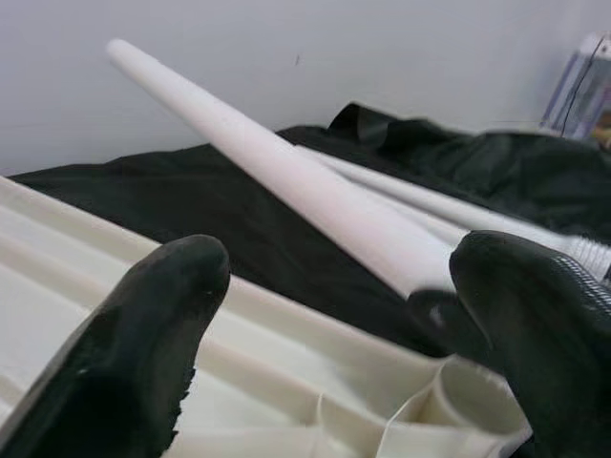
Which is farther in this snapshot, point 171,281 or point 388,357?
point 388,357

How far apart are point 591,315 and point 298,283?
282 millimetres

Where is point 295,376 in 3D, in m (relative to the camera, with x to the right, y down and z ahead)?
(-0.008, 0.088, 0.230)

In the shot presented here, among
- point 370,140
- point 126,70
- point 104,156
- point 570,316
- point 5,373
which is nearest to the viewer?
point 570,316

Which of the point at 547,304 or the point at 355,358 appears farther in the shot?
the point at 355,358

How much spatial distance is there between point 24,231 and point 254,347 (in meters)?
0.217

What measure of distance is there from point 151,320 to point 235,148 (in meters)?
0.200

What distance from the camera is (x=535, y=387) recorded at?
0.069 meters

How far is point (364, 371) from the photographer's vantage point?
0.241m

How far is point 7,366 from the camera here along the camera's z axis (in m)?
0.224

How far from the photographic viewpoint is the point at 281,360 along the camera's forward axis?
0.239 m

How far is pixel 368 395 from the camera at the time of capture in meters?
0.229

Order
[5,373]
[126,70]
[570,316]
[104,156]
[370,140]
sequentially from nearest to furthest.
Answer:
[570,316]
[5,373]
[126,70]
[104,156]
[370,140]

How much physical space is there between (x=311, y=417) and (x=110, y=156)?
1.399 ft

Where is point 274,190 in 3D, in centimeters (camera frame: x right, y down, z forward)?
(-2.2, -2.4, 24.0)

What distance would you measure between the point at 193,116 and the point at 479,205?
1.354 ft

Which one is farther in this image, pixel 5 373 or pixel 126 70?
pixel 126 70

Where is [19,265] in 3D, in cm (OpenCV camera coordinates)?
(-21.4, 2.7, 28.4)

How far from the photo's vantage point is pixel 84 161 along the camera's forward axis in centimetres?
47.3

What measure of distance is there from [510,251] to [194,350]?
69mm

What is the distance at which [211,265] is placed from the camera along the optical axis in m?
0.086

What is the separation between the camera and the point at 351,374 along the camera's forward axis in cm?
24.0

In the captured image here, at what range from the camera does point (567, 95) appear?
1137mm
